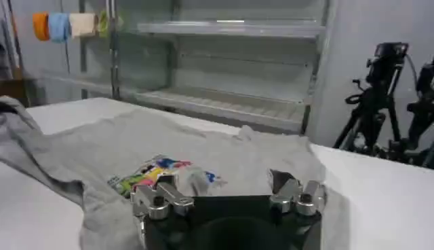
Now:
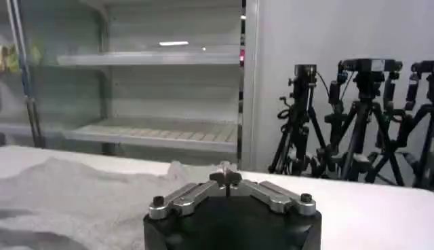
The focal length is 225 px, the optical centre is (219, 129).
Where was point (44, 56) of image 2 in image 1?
[126, 22]
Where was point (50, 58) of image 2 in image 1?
[131, 25]
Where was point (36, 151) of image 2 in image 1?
[123, 103]
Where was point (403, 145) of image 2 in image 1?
out of view
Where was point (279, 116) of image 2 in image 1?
[348, 101]
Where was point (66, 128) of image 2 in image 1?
[138, 91]
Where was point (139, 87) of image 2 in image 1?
[204, 60]
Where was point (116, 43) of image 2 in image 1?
[187, 15]
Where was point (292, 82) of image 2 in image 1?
[371, 63]
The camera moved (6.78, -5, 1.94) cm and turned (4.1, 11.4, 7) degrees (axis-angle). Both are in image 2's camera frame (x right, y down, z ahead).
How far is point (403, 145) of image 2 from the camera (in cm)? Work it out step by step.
Same point in image 1: out of view, so can't triangulate
Estimated depth ≈ 105.9 cm
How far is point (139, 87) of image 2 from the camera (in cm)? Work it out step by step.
Same point in image 1: (204, 60)
Lens distortion: small
Corrected for the turn = (204, 60) rotated by (-4.1, -11.4, -7) degrees = (151, 80)
Shift in x = 151 - 139 = 12 px
Pixels from centre = 151 - 219 = -68 px
Depth = (focal length · move right - pixels from centre · move ahead) / shift = (225 · 6.78 - (-68) · 1.94) / 12 = (1525.5 - (-131.92)) / 12 = 1657.42 / 12 = 138.1 cm
